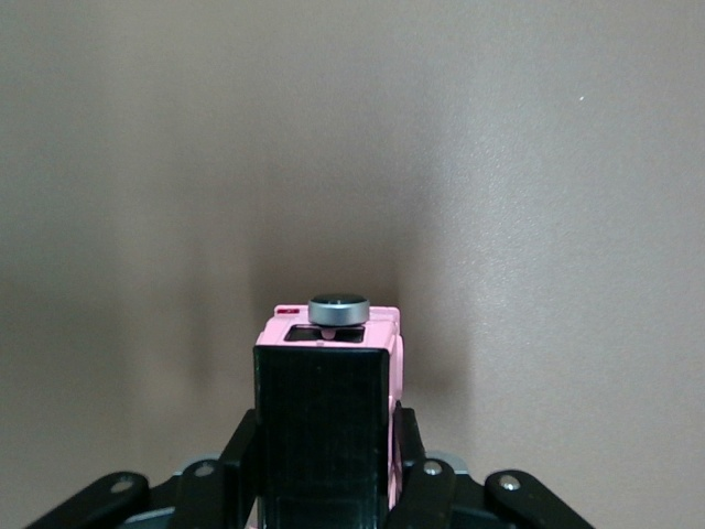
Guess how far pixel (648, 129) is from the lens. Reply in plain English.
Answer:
Around 0.162 meters.
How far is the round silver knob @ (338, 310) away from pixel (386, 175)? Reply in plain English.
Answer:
Roughly 0.064 meters.
